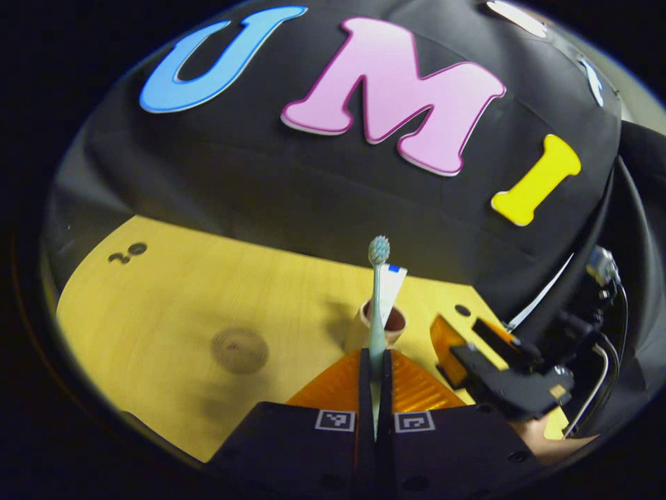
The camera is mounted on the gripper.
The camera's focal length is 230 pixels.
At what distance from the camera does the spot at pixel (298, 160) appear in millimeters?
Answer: 395
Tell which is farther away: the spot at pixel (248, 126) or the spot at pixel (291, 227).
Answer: spot at pixel (291, 227)
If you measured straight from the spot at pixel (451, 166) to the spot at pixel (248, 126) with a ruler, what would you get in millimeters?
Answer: 409
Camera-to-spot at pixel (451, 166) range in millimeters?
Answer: 387
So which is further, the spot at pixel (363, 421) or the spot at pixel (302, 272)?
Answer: spot at pixel (302, 272)
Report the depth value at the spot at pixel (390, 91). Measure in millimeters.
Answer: 293
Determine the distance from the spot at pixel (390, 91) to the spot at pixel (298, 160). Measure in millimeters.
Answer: 223
